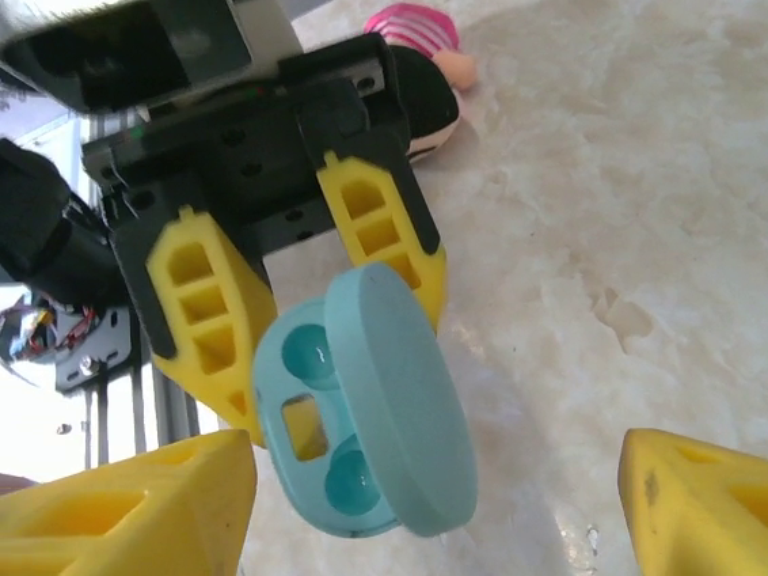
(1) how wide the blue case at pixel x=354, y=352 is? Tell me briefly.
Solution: Around 4.6 cm across.
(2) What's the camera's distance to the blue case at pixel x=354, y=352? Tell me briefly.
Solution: Maybe 10.0 cm.
